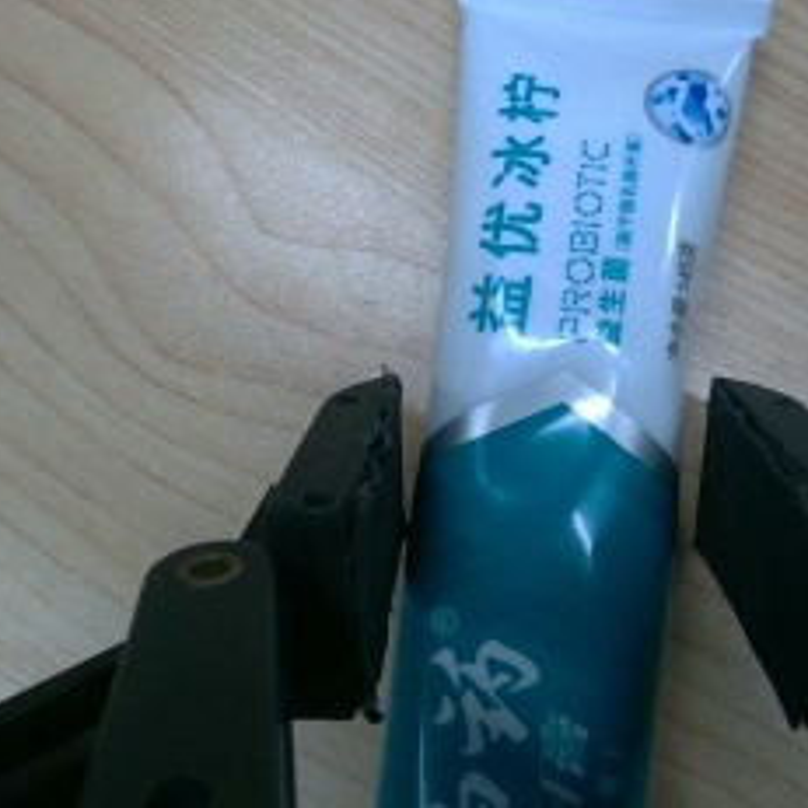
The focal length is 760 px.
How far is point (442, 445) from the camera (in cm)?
9.7
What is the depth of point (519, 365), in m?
0.096
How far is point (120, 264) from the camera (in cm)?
11.8
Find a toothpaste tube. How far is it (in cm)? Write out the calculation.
Location: (606, 64)
Opposite edges: (434, 386), (681, 410)
Apparent size = √((681 - 434)² + (410 - 386)²) = 248 px
Real size ≈ 3.2 cm
Distance = focal length · real size / apparent size = 760 · 3.2 / 248 = 9.8 cm
